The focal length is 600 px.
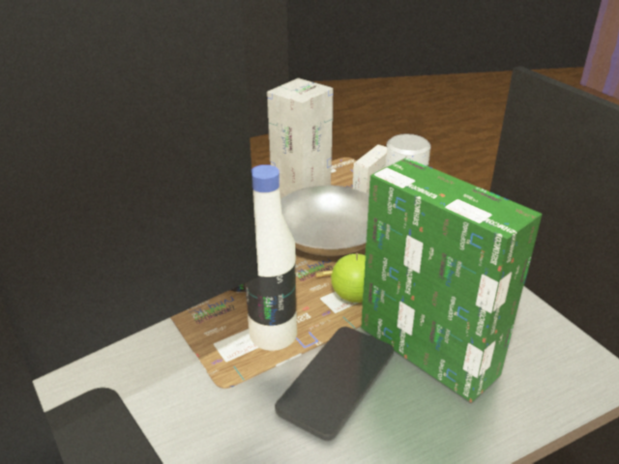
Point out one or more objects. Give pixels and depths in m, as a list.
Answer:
- bowl [327,219]: 0.971 m
- bottle [274,268]: 0.667 m
- box [444,273]: 0.621 m
- phone [334,382]: 0.684 m

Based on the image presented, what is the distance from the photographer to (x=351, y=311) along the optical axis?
79.5 centimetres

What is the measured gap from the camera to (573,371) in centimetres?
71.3

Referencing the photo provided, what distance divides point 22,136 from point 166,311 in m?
0.22

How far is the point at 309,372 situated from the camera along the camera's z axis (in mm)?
696

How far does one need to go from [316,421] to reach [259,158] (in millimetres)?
2352

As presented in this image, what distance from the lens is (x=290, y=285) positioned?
696 mm

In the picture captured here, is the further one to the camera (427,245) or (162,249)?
(427,245)

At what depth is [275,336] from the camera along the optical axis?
72.5 cm

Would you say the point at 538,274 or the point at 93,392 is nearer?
the point at 93,392

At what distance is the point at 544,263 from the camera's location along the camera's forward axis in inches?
48.16

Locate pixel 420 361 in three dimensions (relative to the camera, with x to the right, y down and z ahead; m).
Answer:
(0.129, 0.151, 0.707)

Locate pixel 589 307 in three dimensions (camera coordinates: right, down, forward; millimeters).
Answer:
(527, 143, 1149)

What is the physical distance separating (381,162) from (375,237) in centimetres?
36.2

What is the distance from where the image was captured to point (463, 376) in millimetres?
662

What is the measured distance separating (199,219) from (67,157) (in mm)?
140

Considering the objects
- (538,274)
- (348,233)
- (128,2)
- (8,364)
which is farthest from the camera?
(538,274)

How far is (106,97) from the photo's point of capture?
44.6 cm
